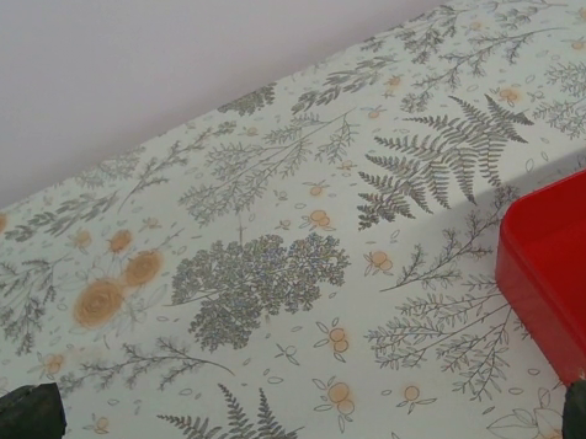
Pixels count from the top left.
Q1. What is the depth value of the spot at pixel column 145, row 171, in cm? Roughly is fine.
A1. Estimated at 47 centimetres.

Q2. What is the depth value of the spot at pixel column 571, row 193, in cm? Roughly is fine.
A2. Estimated at 31 centimetres.

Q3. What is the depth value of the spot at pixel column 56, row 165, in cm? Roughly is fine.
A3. Estimated at 50 centimetres.

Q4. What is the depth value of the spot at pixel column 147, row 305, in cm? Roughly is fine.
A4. Estimated at 39 centimetres.

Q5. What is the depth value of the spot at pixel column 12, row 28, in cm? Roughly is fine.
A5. Estimated at 40 centimetres.

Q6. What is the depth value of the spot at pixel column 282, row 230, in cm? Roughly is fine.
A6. Estimated at 40 centimetres.

